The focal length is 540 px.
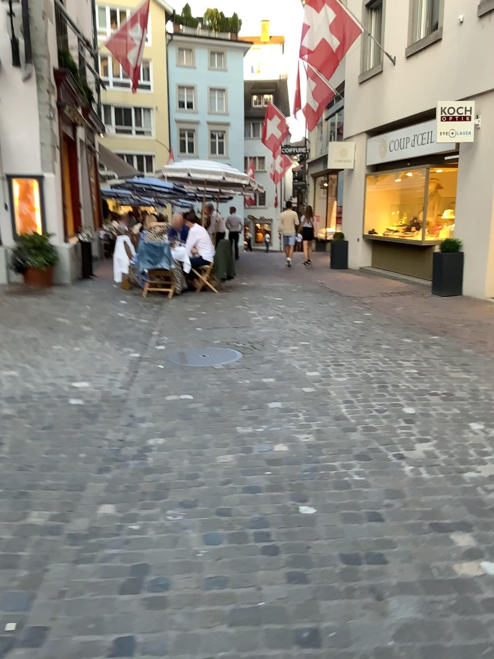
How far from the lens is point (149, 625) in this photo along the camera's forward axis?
70.9 inches

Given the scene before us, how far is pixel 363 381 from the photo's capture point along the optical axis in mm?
4344

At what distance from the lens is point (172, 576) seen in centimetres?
205

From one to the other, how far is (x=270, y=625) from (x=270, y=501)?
2.53 ft

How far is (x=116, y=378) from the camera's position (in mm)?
4430

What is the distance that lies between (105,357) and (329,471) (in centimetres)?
278

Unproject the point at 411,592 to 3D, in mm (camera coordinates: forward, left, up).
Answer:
(1948, -593, -965)

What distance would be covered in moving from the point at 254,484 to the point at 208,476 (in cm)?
26

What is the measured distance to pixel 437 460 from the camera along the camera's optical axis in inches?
117

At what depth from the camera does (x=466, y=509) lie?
2.49 m

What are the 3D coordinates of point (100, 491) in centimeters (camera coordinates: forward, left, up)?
(268, 72, -83)

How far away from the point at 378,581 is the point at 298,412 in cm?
174

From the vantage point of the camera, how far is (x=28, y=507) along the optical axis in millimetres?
2520

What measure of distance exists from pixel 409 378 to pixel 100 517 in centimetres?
284

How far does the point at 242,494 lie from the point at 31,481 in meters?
1.07

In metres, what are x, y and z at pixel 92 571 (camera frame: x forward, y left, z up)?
(2.08, 0.59, -0.95)

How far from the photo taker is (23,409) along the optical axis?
12.1 ft

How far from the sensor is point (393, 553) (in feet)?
7.09
